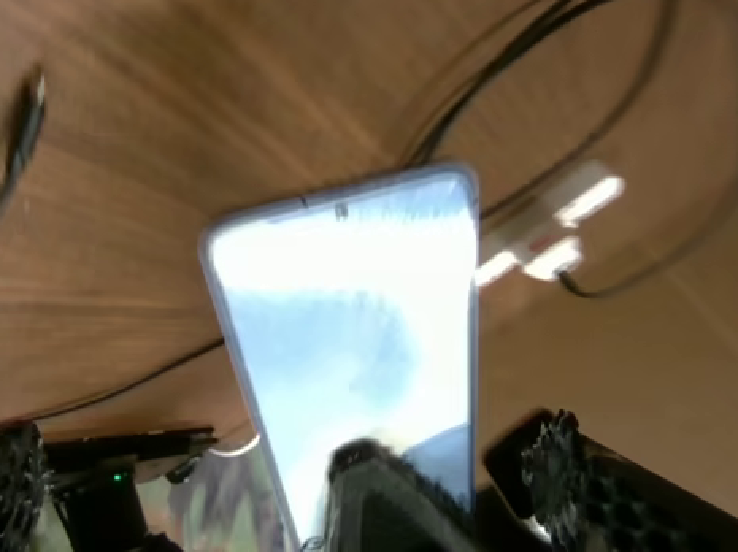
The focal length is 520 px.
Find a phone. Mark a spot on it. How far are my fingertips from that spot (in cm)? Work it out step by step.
Where the fingertips would meet: pixel (294, 449), depth ≈ 9.5 cm
Phone: pixel (338, 267), depth ≈ 13.8 cm
Forward = object depth − fingertip depth = 13.8 − 9.5 = 4.3 cm
Right of the fingertips ≈ 1.1 cm
Down from the fingertips ≈ -3.4 cm
Straight-line distance = √(forward² + right² + down²) = √(4.3² + 1.1² + (-3.4)²) = 5.6 cm
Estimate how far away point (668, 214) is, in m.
0.732
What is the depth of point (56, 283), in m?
0.265
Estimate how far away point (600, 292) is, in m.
0.767
